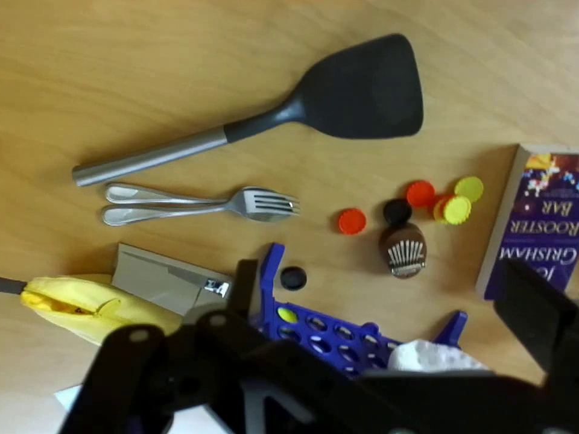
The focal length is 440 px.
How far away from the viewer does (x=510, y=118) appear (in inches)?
17.24

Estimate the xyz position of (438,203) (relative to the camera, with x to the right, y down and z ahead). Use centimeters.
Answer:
(15.8, -1.4, 46.5)

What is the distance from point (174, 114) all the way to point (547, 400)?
39.7 cm

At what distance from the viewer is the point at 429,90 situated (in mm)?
420

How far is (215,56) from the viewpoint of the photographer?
396mm

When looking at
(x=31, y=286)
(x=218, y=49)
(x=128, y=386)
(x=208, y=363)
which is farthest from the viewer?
(x=31, y=286)

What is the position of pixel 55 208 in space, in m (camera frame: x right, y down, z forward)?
(-0.239, -0.009, 0.457)

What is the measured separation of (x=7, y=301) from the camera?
1.662 feet

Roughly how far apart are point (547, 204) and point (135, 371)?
47.9 centimetres

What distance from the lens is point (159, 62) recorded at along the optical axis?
0.397 m

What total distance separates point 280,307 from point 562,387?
0.401m

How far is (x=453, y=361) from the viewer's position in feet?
1.528

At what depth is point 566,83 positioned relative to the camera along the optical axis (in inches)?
16.68

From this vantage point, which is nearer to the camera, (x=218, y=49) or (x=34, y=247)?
(x=218, y=49)

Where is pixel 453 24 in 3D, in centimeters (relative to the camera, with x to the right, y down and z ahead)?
(14.7, -17.2, 39.4)

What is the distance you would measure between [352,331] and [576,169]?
0.938ft

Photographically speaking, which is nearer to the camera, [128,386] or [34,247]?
[128,386]

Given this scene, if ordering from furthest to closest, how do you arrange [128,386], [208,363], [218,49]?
[218,49]
[208,363]
[128,386]

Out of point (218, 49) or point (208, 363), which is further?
point (218, 49)

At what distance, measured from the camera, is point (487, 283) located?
0.513 metres

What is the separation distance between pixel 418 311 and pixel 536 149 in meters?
0.234

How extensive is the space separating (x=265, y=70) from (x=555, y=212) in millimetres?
338

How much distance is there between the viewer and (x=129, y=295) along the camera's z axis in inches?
18.79
